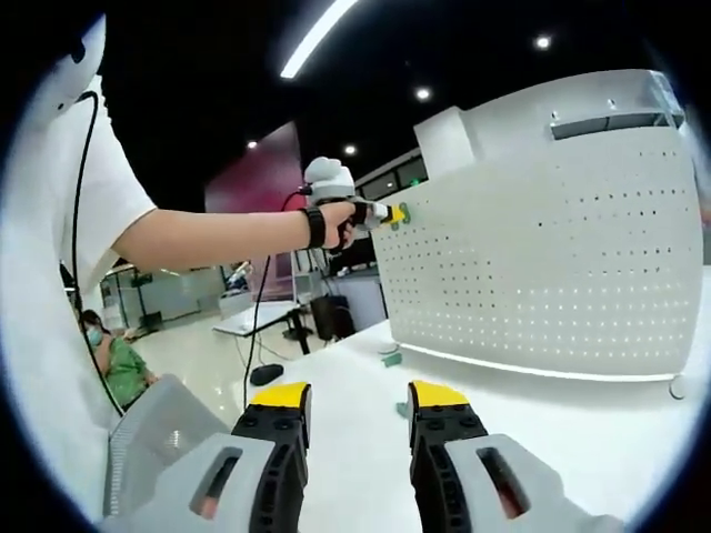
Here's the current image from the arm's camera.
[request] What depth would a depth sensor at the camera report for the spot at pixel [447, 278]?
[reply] ~17 inches
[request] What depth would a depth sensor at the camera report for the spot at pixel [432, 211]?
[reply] ~17 inches
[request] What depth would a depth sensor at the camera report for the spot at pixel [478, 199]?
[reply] ~13 inches
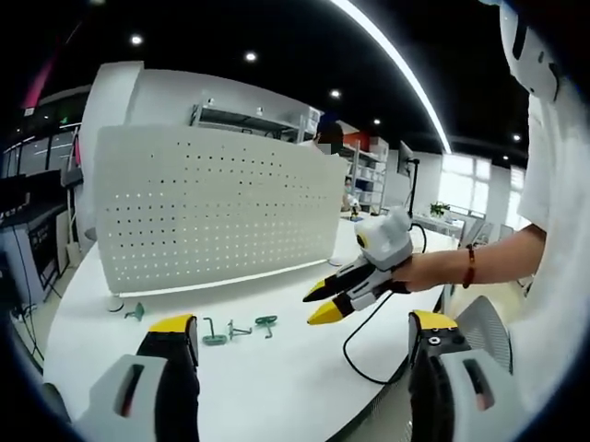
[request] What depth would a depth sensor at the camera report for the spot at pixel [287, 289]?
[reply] ~19 inches
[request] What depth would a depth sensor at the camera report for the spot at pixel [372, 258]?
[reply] ~10 inches
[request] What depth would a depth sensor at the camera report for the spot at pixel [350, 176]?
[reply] ~152 inches
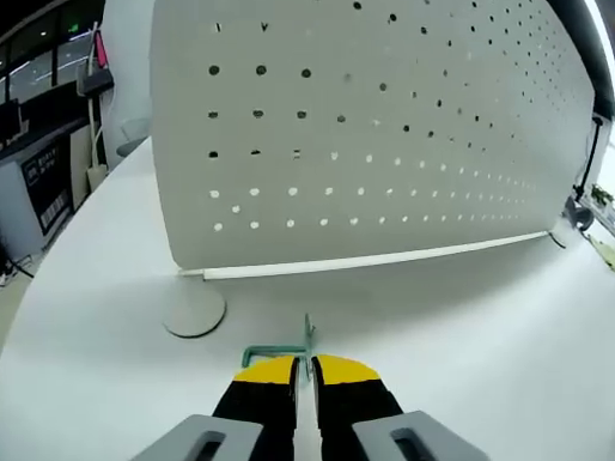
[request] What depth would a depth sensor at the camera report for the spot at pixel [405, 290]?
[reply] ~8 inches
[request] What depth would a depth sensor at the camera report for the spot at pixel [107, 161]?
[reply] ~67 inches
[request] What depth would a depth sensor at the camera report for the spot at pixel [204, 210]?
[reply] ~6 inches
